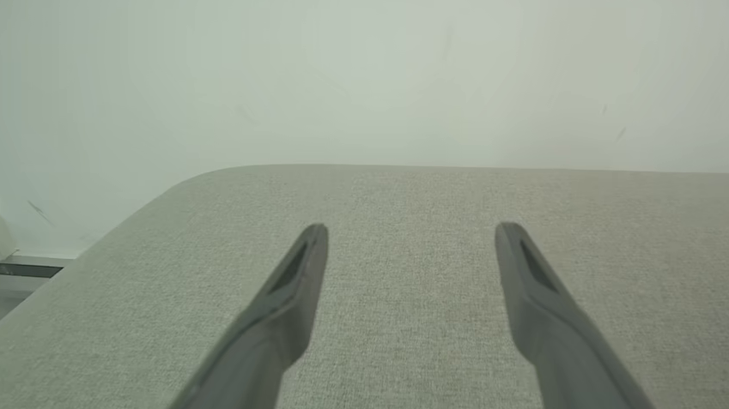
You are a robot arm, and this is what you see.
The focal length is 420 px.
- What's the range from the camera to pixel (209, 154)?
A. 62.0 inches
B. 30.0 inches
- B. 30.0 inches
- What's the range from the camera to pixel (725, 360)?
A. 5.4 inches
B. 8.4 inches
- B. 8.4 inches
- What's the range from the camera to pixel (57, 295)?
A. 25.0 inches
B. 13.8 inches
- B. 13.8 inches
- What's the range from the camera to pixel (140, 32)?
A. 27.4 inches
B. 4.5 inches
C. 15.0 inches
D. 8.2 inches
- A. 27.4 inches
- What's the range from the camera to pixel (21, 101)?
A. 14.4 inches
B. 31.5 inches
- B. 31.5 inches
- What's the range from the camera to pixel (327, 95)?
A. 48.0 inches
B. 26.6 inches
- B. 26.6 inches
